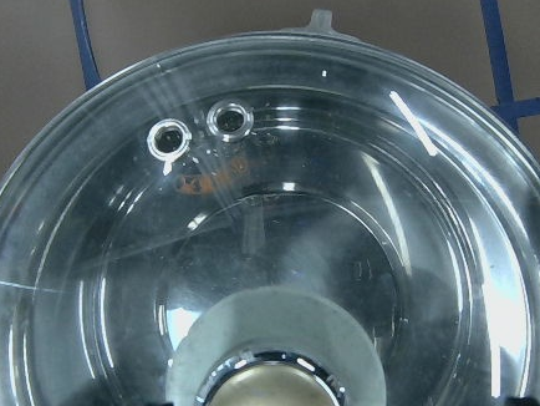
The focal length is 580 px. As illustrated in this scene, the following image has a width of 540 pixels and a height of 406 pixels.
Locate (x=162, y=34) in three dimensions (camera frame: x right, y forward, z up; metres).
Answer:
(-0.064, 0.348, 0.100)

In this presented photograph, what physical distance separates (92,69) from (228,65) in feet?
0.56

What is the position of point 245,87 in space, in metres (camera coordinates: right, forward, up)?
(-0.009, 0.212, 0.042)

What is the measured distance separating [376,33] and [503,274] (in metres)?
0.18

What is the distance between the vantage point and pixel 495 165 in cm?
20.2

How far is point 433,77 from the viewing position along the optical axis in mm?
199

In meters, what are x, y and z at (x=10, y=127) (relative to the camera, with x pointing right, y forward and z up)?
(-0.156, 0.355, 0.045)

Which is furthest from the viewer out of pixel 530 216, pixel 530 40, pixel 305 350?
pixel 530 40

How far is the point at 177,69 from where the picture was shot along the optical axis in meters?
0.21

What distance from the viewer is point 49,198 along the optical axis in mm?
217

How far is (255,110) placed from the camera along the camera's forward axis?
0.21 meters

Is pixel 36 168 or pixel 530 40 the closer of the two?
pixel 36 168

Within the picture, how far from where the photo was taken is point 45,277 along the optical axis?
0.731 feet

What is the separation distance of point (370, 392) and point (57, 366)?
122 millimetres

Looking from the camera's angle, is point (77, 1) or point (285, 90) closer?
point (285, 90)

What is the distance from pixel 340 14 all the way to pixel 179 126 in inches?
6.84

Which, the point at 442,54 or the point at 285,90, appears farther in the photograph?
the point at 442,54

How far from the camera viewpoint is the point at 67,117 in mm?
210

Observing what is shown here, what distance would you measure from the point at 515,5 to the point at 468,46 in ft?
0.12

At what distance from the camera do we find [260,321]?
0.18 meters

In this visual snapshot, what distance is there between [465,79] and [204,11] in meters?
0.16

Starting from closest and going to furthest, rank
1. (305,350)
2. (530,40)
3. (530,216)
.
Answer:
(305,350) → (530,216) → (530,40)

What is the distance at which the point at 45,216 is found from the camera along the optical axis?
218mm
